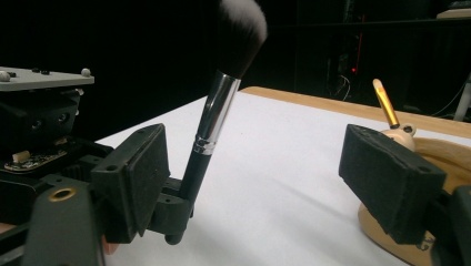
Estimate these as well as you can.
Roughly how long would you say the silver ferrule at <226, 84> is? Report lengths in centimeters.

4.5

What's the range from the camera to the silver ferrule at <226, 84>? Report lengths in centimeters.

12.2

How far into the scene is the makeup brush at <241, 36>, counting from the camera? Report lengths in centimeters.

11.0

how wide would u say the silver ferrule at <226, 84> is
Report lengths in centimeters.

1.2

